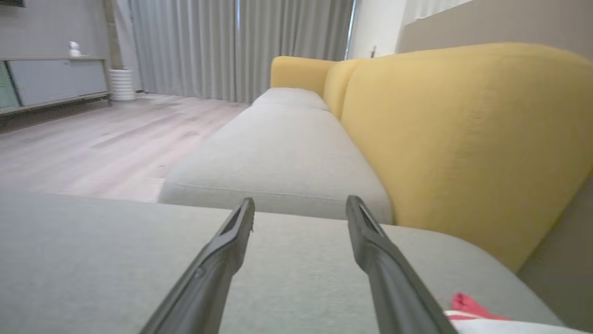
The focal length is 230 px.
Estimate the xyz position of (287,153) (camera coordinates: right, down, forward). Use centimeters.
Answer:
(-2.4, -8.9, 62.5)

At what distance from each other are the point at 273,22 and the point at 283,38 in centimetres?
23.3

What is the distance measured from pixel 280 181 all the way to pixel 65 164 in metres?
1.39

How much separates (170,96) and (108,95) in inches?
41.10

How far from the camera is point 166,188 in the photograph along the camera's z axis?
49.9 centimetres

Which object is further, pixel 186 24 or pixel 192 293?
pixel 186 24

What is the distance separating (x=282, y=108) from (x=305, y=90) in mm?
1313

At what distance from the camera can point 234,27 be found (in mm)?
3009

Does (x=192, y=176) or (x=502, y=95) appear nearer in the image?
(x=502, y=95)

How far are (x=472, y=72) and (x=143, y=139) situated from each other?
1872 millimetres

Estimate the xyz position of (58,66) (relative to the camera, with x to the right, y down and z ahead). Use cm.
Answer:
(-197.0, -98.9, 177.0)

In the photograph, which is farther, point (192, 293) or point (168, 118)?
point (168, 118)

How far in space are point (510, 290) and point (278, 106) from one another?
119.4cm

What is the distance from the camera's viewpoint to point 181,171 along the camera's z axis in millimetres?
524

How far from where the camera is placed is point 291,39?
3063 millimetres

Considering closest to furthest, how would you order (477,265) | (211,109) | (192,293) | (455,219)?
(192,293), (477,265), (455,219), (211,109)

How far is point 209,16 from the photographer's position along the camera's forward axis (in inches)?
116.25

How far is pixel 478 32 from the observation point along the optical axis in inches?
29.14

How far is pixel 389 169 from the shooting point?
617mm

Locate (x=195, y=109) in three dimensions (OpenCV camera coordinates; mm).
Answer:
(-1209, -913, 2707)

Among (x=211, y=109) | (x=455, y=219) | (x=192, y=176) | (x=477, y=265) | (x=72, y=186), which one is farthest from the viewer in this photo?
(x=211, y=109)

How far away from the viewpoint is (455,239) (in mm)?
380

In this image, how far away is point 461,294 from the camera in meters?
0.23
